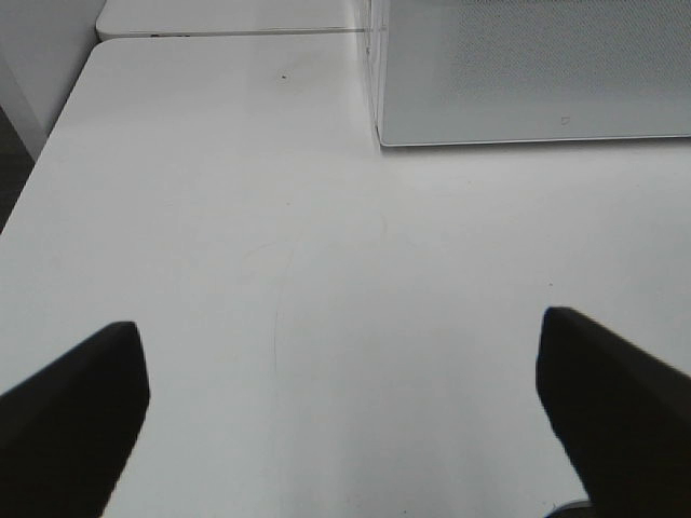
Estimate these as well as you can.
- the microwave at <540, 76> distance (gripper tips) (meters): 0.434
